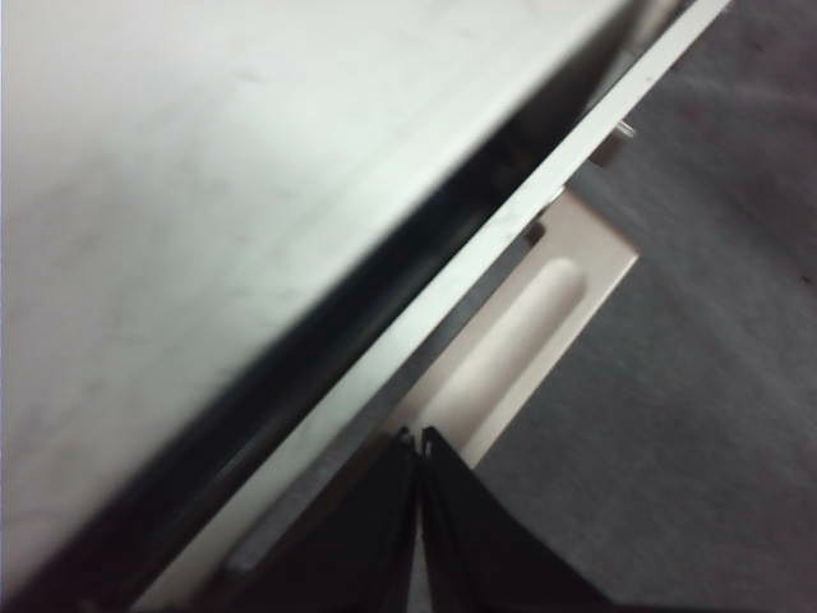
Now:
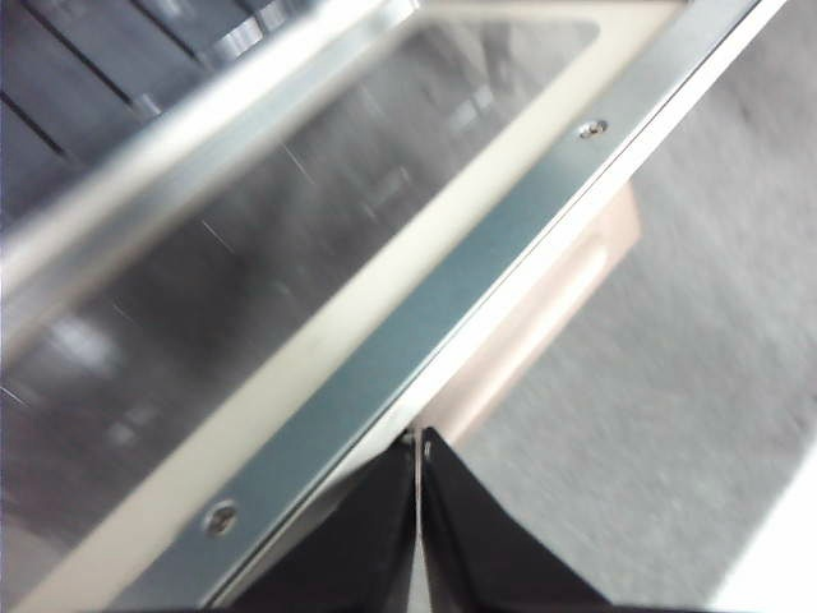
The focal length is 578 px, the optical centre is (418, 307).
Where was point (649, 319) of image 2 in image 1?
[737, 478]
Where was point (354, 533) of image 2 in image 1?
on the gripper
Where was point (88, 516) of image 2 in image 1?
out of view
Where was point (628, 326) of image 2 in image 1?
[719, 485]
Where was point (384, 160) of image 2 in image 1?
hidden
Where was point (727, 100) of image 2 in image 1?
[786, 261]
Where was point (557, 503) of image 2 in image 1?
out of view
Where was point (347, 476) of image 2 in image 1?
moved
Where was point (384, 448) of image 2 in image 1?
moved
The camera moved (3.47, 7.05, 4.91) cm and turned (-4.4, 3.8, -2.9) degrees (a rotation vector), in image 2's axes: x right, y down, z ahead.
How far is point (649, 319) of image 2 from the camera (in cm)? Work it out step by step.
Match in image 1: (737, 478)
Lens distortion: small
With the camera's turn undone = (737, 478) rotated by (4.4, -3.8, 2.9) degrees = (676, 440)
Shift in y = 440 - 319 = 121 px
Pixels from centre = 440 - 307 = 133 px
Depth = (focal length × move down - pixels from centre × move ahead) / shift = (578 × 7.05 - 133 × 4.91) / 121 = (4074.9 - 653.03) / 121 = 3421.87 / 121 = 28.3 cm
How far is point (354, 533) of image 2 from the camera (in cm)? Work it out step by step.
Match in image 1: it moves with the camera, so can't triangulate
Depth by eye ≈ 8.1 cm
